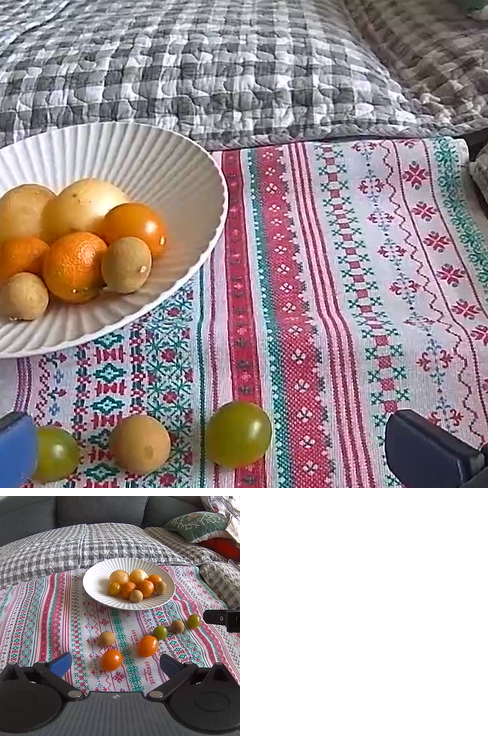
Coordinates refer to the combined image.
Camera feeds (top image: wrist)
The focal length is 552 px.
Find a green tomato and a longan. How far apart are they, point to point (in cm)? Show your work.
Green tomato: at (238, 433), depth ≈ 22.7 cm
Longan: at (140, 442), depth ≈ 23.1 cm
Offset across the image ≈ 4.3 cm
Depth offset = 23.1 − 22.7 = 0.4 cm
Straight-line distance = √(offset across the image² + depth offset²) = √(4.3² + 0.4²) = 4.3 cm
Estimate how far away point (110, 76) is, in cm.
42.6
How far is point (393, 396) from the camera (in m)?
0.251
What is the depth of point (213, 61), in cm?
41.7
